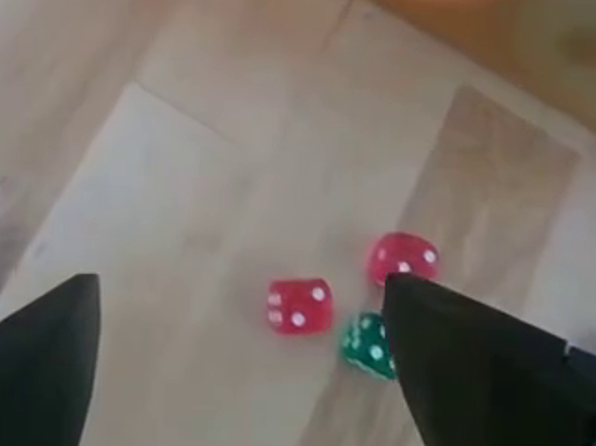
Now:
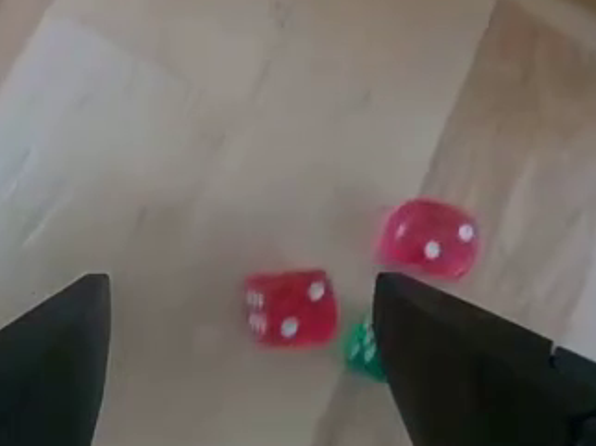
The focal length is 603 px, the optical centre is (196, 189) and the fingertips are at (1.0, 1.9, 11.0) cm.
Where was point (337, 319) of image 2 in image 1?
[333, 316]
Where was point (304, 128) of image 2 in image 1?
[310, 176]
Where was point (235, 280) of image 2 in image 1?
[259, 284]
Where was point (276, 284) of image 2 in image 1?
[290, 287]
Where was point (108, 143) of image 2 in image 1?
[168, 181]
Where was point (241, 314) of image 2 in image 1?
[262, 309]
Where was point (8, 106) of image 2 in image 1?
[99, 153]
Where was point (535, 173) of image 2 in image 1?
[488, 216]
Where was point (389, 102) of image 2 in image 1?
[375, 160]
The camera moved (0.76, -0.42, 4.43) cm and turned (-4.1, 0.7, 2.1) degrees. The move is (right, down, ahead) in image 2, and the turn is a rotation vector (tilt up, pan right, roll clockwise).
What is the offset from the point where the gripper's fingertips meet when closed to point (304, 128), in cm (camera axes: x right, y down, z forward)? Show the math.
Match in image 1: (310, 176)
Lens distortion: small
Without the rotation = (310, 176) rotated by (4.1, -0.7, -2.1) degrees = (302, 129)
Parallax in x = 302 - 304 = -2 px, too small to triangulate
Depth by eye: about 12.8 cm
Right of the camera = (x - centre x) * depth / focal length = (304 - 196) * 12.8 / 603 = 2.3 cm
Down from the camera = (y - centre y) * depth / focal length = (128 - 189) * 12.8 / 603 = -1.3 cm
From the fingertips = (right, down, depth) - fingertips = (2.3, -1.3, 12.8) - (1.0, 1.9, 11.0) = (1.3, -3.2, 1.8) cm
Between the fingers? no
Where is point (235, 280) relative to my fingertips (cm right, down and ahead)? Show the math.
Match in image 1: (259, 284)
Lens distortion: small
Without the rotation = (259, 284) rotated by (4.1, -0.7, -2.1) degrees = (254, 238)
Parallax in y = 238 - 280 = -42 px
Pixels from centre = 238 - 189 = 49 px
Depth = (focal length * move down - pixels from centre * move ahead) / parallax = (603 * (-0.42) - 49 * 4.43) / (-42) = (-253.26 - 217.07) / (-42) = -470.33 / (-42) = 11.2 cm
Right of the camera = (x - centre x) * depth / focal length = (235 - 196) * 11.2 / 603 = 0.7 cm
Down from the camera = (y - centre y) * depth / focal length = (280 - 189) * 11.2 / 603 = 1.7 cm
From the fingertips = (right, down, depth) - fingertips = (0.7, 1.7, 11.2) - (1.0, 1.9, 11.0) = (-0.3, -0.2, 0.2) cm
Between the fingers? yes
